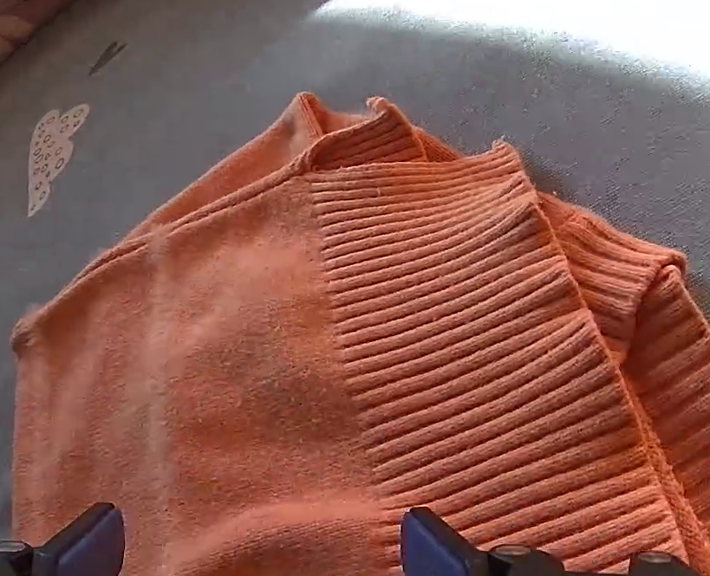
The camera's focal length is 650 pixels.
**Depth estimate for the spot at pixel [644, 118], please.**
9 in.

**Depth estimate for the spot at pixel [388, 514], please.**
7 in.

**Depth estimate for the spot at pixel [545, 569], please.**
3 in.

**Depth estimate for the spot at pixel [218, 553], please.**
8 in.

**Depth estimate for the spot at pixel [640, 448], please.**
7 in.

